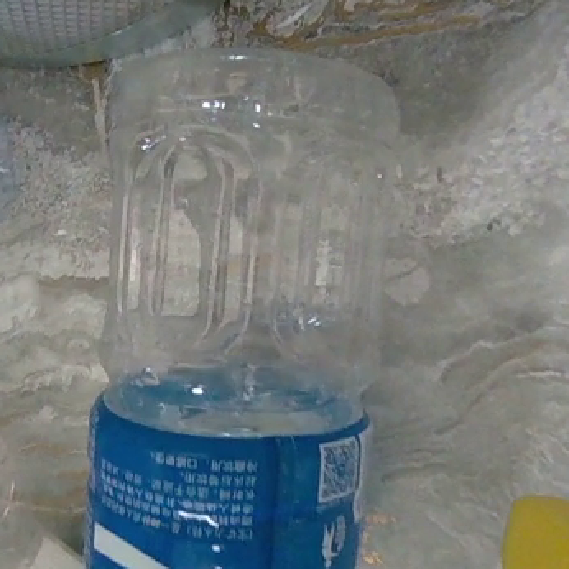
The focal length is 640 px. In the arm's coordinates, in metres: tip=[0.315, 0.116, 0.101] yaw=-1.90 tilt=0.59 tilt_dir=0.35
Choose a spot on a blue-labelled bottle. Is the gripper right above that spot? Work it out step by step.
Blue-labelled bottle: pixel (237, 438)
Spot straight below the gripper: (287, 480)
Gap right in the image ~ -0.009 m
Gap up in the image ~ 0.008 m
Image right, in the arm's axes = (cos(yaw), sin(yaw)) = (cos(-1.90), sin(-1.90)) = (-0.323, -0.946)
Image up, in the arm's axes = (-sin(yaw), cos(yaw)) = (0.946, -0.323)
Move = gap right * image right + gap up * image up = -0.009 * (-0.323, -0.946) + 0.008 * (0.946, -0.323) = (0.010, 0.006) m
New position = tip + move = (0.315, 0.116) + (0.010, 0.006) = (0.325, 0.122) m
Length of the move = sqrt(0.010**2 + 0.006**2) = 0.012 m
Lined up (within 0.02 m)? 0.012 < 0.02, so yes
